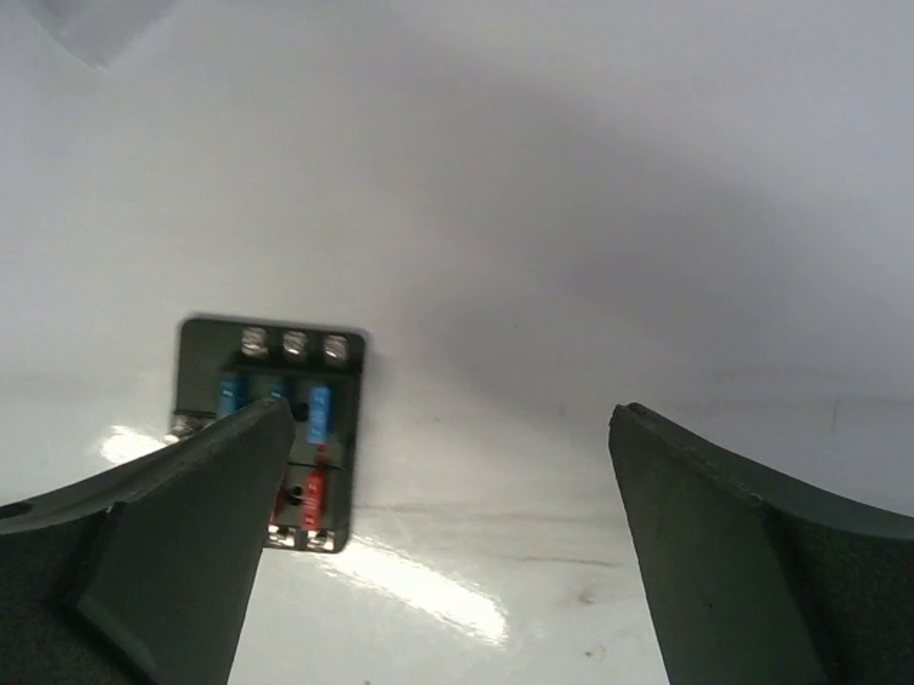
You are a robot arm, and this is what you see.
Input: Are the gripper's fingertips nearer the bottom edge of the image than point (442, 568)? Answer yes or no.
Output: no
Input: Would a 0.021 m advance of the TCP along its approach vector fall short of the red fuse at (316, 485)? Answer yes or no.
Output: no
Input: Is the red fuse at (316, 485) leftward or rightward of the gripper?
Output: left
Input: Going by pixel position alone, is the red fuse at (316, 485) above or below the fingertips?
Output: below
